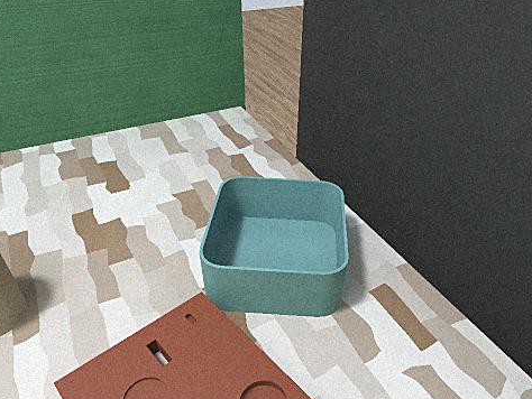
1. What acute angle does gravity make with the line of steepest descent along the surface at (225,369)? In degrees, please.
90
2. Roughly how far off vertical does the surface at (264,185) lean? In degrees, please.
0
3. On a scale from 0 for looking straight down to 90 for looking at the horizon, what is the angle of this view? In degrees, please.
54
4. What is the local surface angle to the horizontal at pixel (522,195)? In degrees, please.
90
